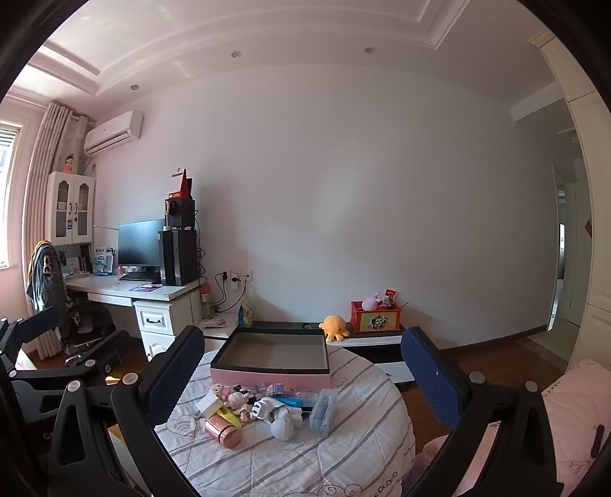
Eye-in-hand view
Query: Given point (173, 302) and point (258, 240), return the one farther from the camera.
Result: point (258, 240)
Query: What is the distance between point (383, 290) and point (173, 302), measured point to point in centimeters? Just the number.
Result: 145
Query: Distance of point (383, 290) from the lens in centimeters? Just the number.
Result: 169
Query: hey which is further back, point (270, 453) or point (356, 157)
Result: point (356, 157)
